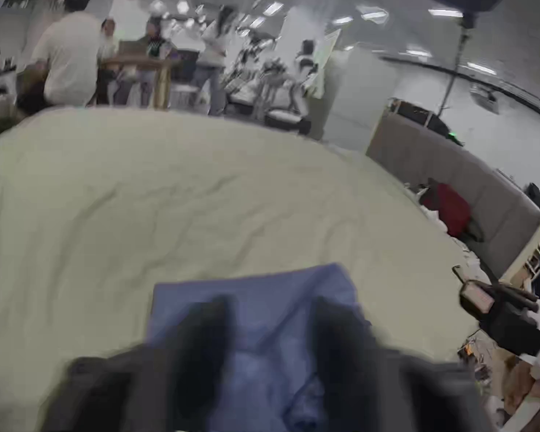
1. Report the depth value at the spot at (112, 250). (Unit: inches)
8.7in
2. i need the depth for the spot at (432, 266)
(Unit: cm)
43.4cm
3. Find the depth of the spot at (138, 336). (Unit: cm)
15.8cm
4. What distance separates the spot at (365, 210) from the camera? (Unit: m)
0.553m
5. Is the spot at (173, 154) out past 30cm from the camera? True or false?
true
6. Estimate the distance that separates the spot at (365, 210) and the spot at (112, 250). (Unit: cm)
58.6cm
